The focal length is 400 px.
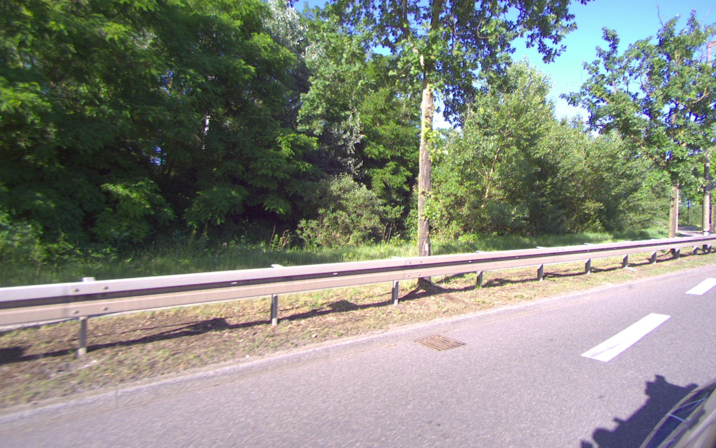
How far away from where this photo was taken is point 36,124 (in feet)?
27.9

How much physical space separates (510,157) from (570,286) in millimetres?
9898

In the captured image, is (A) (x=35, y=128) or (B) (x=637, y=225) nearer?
(A) (x=35, y=128)

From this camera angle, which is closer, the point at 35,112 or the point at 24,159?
the point at 35,112

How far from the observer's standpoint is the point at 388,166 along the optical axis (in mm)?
17202

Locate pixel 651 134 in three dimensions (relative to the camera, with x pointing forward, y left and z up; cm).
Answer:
(1524, -1108, 326)

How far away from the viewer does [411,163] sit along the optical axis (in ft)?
66.9

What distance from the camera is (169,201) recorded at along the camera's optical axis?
1252 centimetres

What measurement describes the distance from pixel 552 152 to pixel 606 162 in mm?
5673

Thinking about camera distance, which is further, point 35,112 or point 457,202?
point 457,202

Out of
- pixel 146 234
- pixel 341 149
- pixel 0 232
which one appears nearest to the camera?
pixel 0 232

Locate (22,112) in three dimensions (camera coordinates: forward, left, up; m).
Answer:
(8.08, 6.80, 2.18)

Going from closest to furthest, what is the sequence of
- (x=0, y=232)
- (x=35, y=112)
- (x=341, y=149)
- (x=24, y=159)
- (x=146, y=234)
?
(x=35, y=112) < (x=0, y=232) < (x=24, y=159) < (x=146, y=234) < (x=341, y=149)

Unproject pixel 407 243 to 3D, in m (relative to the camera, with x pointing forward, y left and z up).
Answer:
(14.49, -1.78, -0.67)

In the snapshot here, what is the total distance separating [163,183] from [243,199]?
2849mm

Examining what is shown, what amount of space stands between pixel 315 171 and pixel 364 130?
401 centimetres

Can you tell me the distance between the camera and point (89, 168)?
1228 centimetres

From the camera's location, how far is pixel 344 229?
47.9 ft

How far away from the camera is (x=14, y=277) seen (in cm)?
715

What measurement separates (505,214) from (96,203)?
49.2 ft

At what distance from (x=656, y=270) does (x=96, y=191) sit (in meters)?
15.8

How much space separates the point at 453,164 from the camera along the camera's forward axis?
2009 centimetres

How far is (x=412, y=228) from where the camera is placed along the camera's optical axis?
61.8 ft
